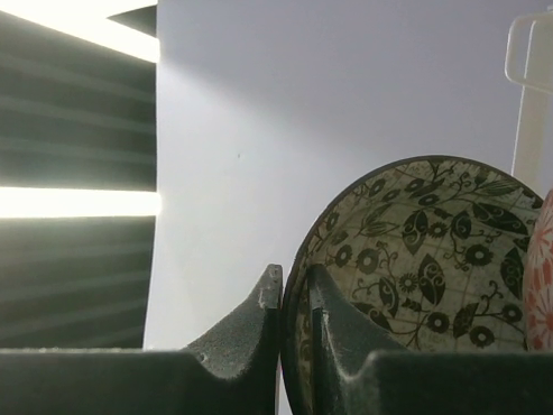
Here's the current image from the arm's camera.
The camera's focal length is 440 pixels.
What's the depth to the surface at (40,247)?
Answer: 172.1 cm
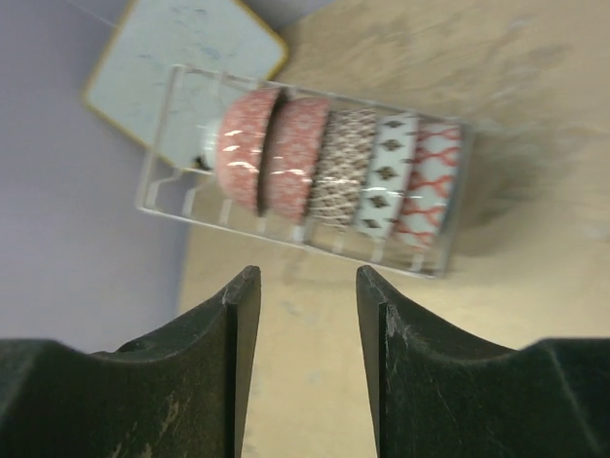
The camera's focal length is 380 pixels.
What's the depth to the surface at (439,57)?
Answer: 41.6 cm
